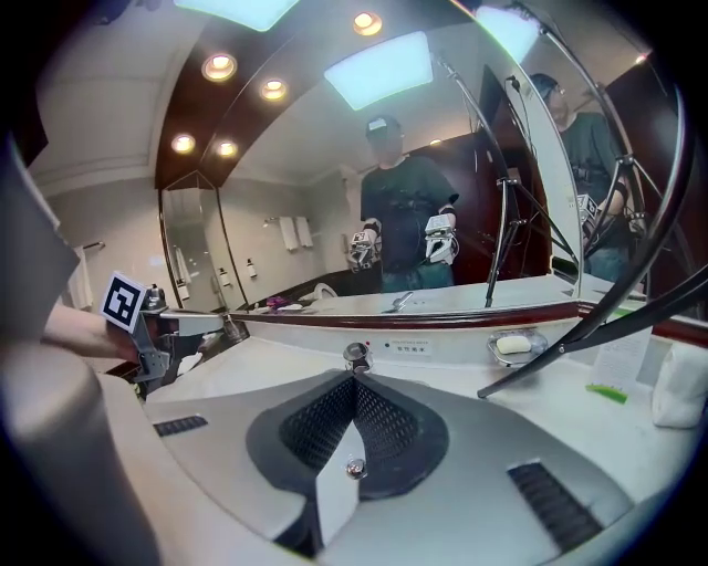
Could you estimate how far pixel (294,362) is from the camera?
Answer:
49.7 cm
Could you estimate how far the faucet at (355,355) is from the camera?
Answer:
29.9 cm
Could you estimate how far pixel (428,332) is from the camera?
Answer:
32.4 cm
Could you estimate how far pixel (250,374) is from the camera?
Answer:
46.0 cm
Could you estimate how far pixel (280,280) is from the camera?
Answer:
162.5 cm
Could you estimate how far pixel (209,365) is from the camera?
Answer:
54.8 cm
